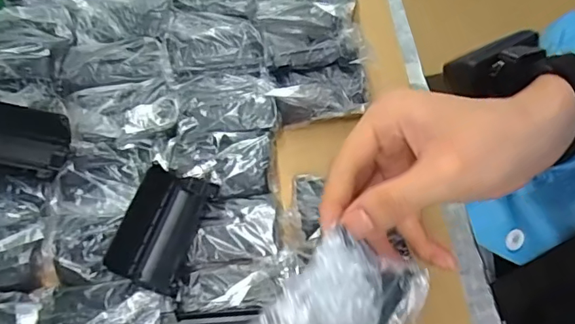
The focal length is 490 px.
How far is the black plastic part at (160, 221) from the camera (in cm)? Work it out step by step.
Opposite edges: (197, 178), (144, 288)
Physical size ≈ 7.7 cm
Size in pixels = √((197 − 144)² + (288 − 178)²) = 122 px
Distance from the camera = focal length × physical size ÷ size in pixels = 490 × 7.7 ÷ 122 = 30.9 cm
